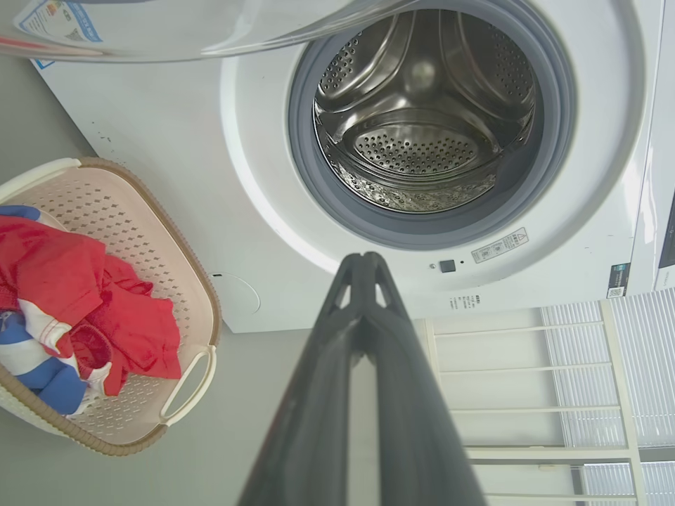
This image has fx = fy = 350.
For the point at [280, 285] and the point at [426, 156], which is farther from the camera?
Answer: The point at [280, 285].
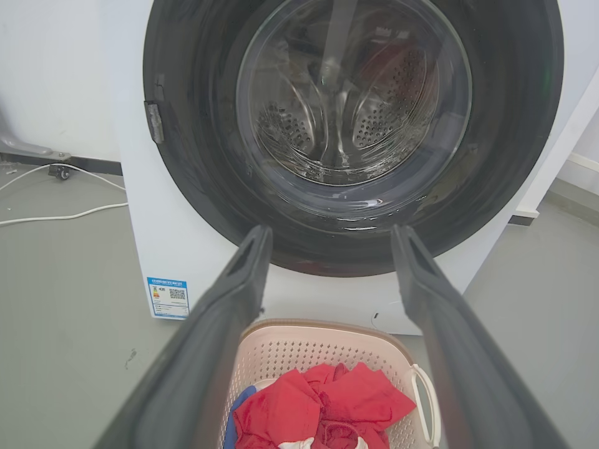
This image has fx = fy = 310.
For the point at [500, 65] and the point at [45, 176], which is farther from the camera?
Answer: The point at [45, 176].
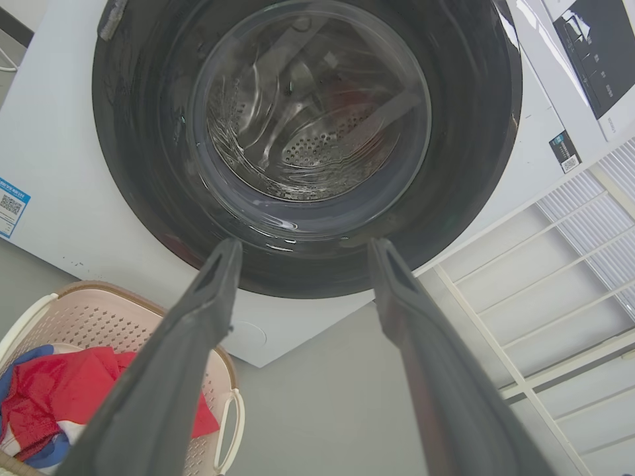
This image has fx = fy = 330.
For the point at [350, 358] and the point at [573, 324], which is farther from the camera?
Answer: The point at [573, 324].
